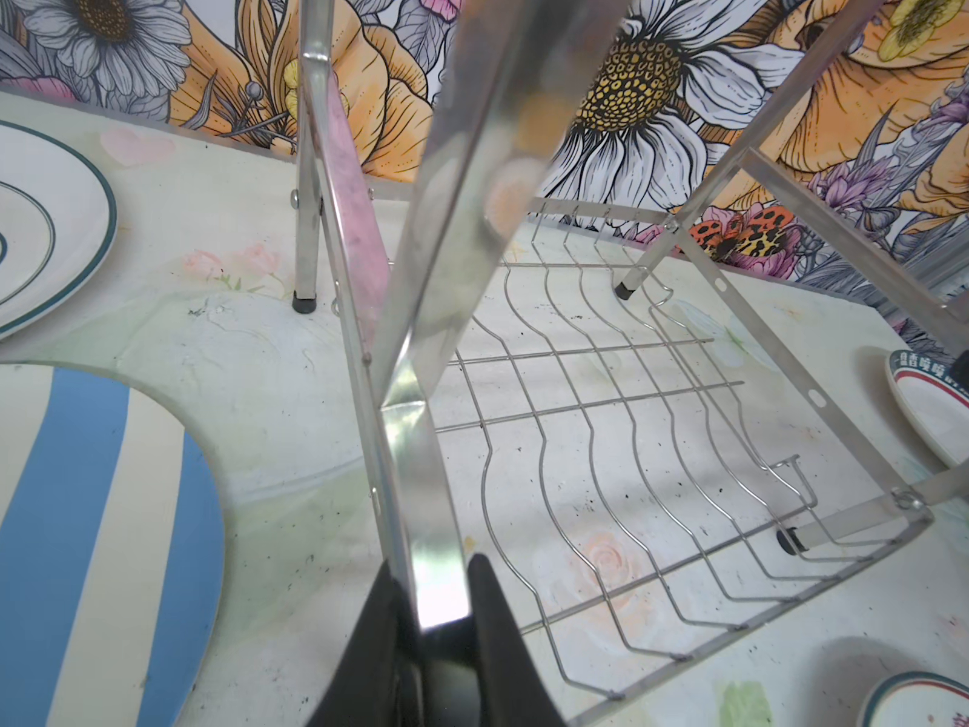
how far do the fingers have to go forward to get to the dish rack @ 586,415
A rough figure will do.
7 in
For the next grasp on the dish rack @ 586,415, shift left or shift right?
Right
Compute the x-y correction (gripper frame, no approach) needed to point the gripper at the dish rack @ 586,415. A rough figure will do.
4 in to the right, 3 in down
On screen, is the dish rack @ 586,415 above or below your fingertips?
Above
